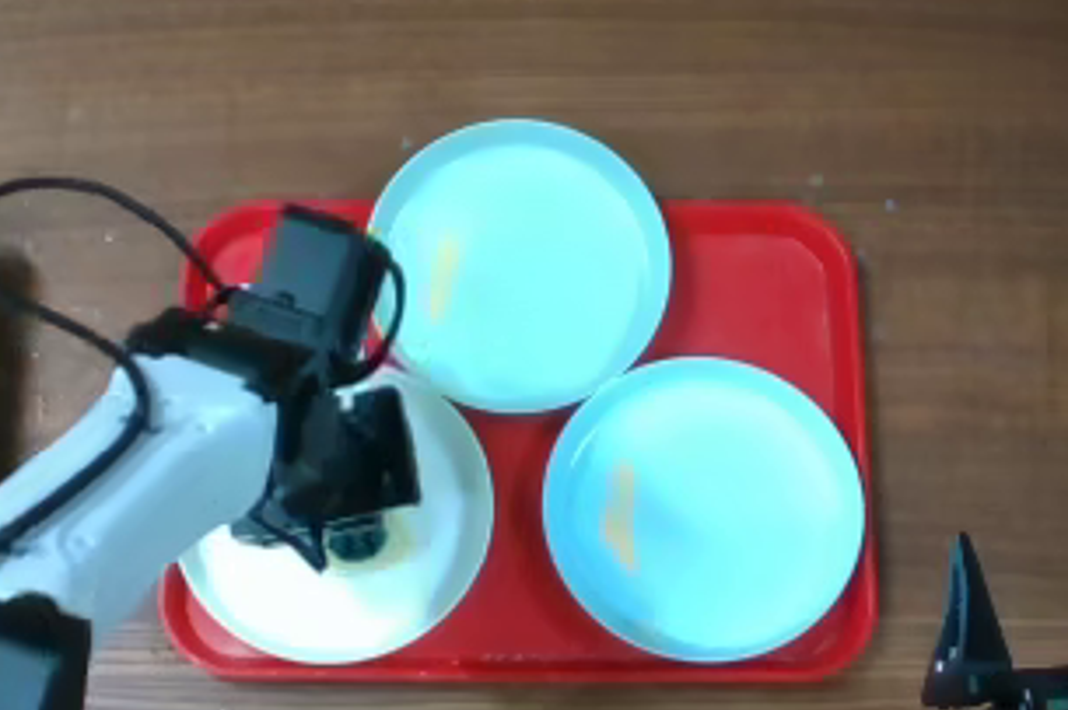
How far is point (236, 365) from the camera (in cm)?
62.9
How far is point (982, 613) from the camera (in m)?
0.705
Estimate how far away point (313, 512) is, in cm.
80.4
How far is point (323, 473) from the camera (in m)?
0.762
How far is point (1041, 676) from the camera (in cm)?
68.5
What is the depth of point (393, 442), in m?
0.814
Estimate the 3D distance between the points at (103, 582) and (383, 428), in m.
0.311
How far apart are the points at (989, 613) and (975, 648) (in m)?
0.022
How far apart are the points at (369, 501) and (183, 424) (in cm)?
23.2
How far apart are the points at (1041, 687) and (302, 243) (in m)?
0.373
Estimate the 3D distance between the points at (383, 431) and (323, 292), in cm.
12.7
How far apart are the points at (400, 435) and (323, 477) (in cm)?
6.6
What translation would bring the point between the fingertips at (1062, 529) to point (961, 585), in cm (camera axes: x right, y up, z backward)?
-5.3, -2.5, 1.9
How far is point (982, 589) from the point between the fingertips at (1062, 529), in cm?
6.3
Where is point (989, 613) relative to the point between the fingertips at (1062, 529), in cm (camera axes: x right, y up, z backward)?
-4.7, -3.7, 4.2
